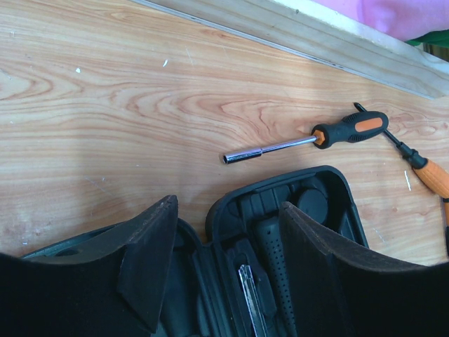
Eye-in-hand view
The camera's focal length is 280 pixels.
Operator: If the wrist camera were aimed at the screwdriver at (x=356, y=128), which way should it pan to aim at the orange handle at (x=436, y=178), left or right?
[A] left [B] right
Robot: B
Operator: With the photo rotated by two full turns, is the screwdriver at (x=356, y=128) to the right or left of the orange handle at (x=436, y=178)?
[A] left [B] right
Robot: A
